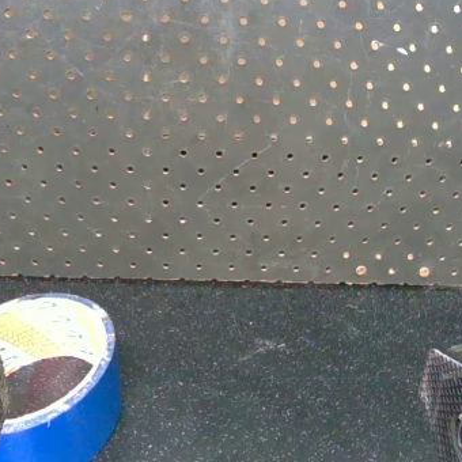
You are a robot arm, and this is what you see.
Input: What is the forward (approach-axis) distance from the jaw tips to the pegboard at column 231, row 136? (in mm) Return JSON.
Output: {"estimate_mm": 232}
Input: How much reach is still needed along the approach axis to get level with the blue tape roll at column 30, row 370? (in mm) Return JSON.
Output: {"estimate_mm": 125}
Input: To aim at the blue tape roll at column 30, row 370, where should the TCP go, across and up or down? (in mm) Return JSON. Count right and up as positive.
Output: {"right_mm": -118, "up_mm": -140}
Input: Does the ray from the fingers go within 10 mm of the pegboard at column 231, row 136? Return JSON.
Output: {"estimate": false}
